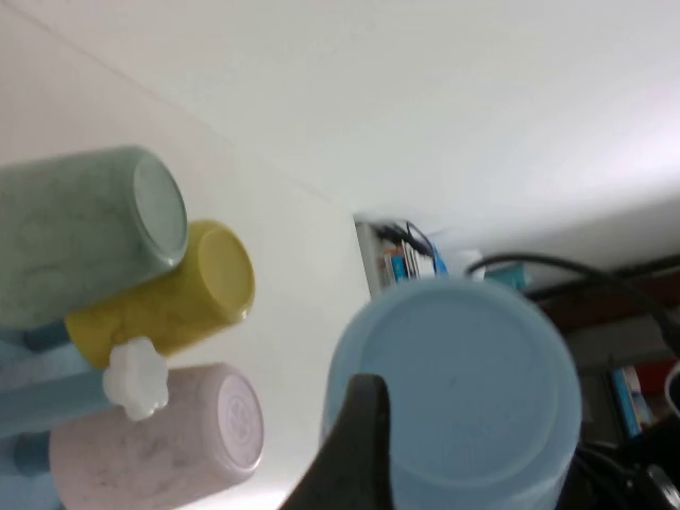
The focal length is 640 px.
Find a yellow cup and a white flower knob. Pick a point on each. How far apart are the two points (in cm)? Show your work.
Yellow cup: pixel (170, 299), depth ≈ 32.2 cm
White flower knob: pixel (136, 377), depth ≈ 26.0 cm
Offset across the image ≈ 2.8 cm
Depth offset = 32.2 - 26.0 = 6.2 cm
Straight-line distance = sqrt(offset across the image^2 + depth offset^2) = sqrt(2.8^2 + 6.2^2) = 6.8 cm
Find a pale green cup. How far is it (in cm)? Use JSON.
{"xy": [75, 233], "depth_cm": 27.4}
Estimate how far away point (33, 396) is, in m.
0.284
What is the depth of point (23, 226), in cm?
27.5
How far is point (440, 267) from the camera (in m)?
1.315
